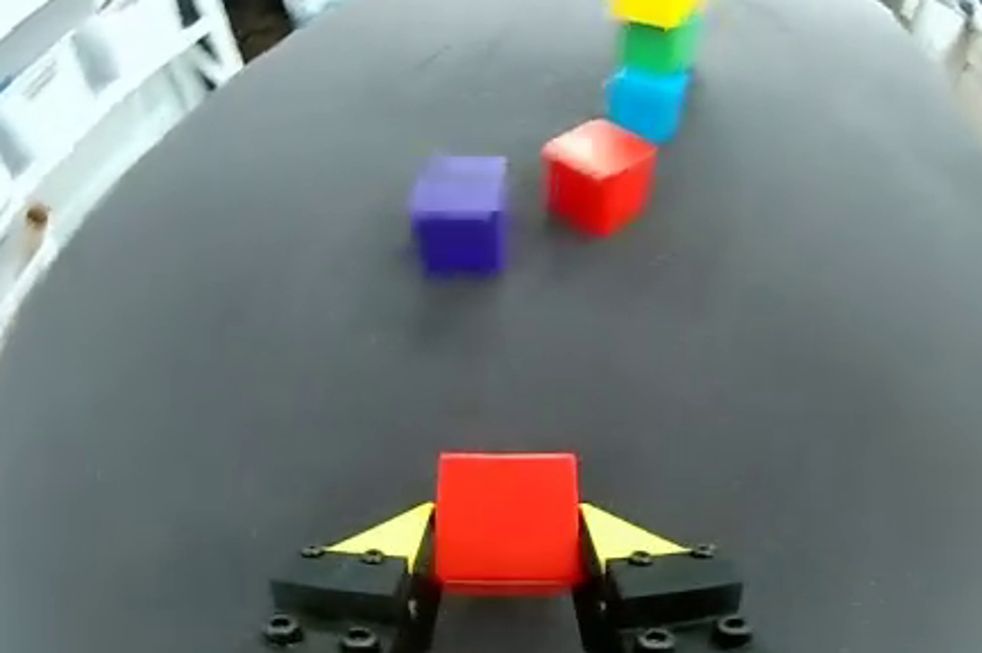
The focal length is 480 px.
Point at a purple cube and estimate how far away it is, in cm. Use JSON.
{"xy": [461, 193], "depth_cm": 15.8}
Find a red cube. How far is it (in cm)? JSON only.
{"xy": [597, 162], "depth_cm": 16.5}
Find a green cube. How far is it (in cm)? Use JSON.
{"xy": [652, 48], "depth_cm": 19.0}
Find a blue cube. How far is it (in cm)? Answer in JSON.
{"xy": [642, 103], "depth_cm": 20.3}
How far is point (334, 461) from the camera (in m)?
0.140
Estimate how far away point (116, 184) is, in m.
0.248
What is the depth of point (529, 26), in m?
0.312
